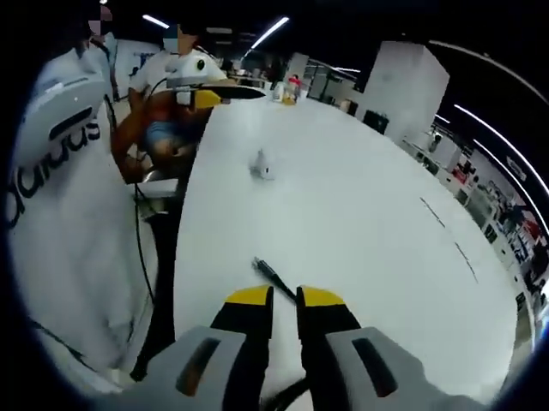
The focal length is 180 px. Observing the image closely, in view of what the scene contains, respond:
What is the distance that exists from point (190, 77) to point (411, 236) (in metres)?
0.502

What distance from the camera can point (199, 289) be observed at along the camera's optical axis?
0.428 feet

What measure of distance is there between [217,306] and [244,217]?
4.31 inches

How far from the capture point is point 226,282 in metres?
0.144

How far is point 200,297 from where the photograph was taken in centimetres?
12.6

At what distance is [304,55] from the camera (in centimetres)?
443.4

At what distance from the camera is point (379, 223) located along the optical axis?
27.3cm

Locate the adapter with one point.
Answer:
[263,166]

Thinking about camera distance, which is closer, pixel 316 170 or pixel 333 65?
pixel 316 170

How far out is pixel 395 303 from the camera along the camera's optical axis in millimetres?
163

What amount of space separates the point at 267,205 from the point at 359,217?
0.482ft

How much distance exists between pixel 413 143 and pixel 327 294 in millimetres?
3055

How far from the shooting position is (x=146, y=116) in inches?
9.65

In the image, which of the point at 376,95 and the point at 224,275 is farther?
the point at 376,95

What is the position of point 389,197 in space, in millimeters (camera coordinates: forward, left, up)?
(362, -236, 26)

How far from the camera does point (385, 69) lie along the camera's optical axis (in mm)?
2208

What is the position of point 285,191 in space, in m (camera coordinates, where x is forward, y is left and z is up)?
(0.268, -0.001, 0.026)

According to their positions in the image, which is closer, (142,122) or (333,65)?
(142,122)
